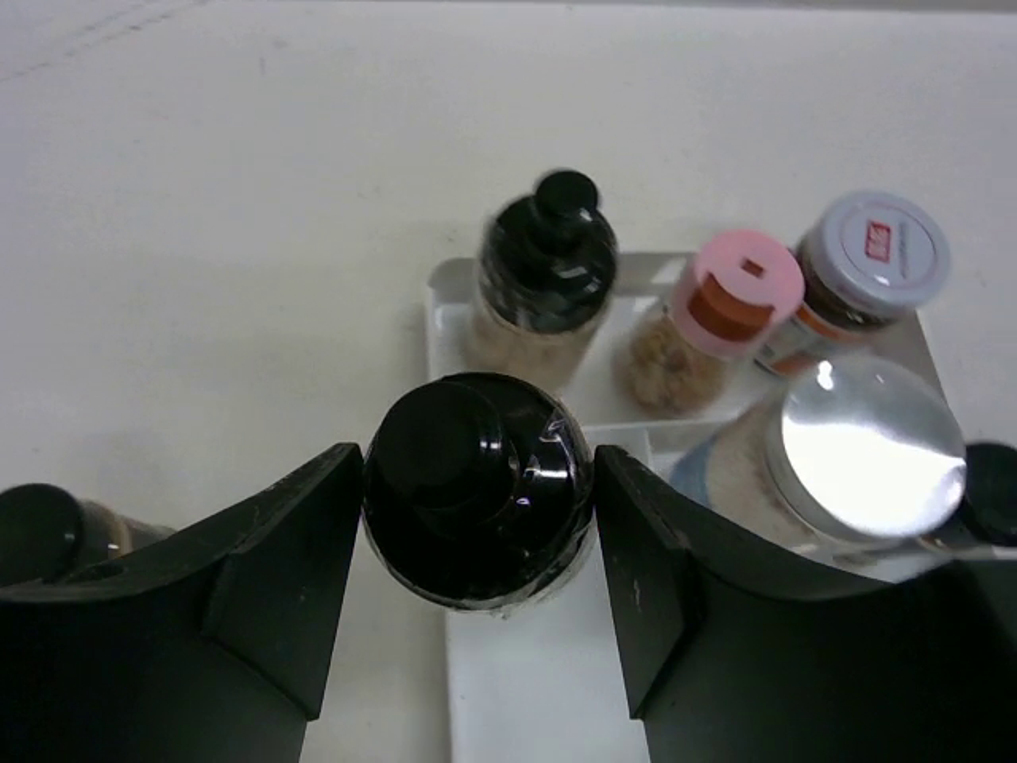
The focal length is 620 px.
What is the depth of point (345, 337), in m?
0.35
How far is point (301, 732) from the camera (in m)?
0.11
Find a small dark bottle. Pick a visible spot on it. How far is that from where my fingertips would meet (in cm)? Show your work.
Where the fingertips would meet: at (477, 459), depth ≈ 14.9 cm
Small dark bottle: at (479, 469), depth ≈ 12.0 cm
Forward = object depth - fingertip depth = 12.0 - 14.9 = -2.9 cm
Right of the fingertips ≈ 0.1 cm
Down from the fingertips ≈ -0.1 cm
Distance = √(forward² + right² + down²) = √((-2.9)² + 0.1² + (-0.1)²) = 2.9 cm
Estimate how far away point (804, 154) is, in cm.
42.3
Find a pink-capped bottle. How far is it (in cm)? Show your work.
Position in the image: (739, 286)
Edges: (674, 291), (748, 356)
Size in the image = √((748 - 674)² + (356 - 291)²) = 98 px
Real size ≈ 4.3 cm
Distance from the camera = focal length · real size / size in the image = 620 · 4.3 / 98 = 27.2 cm
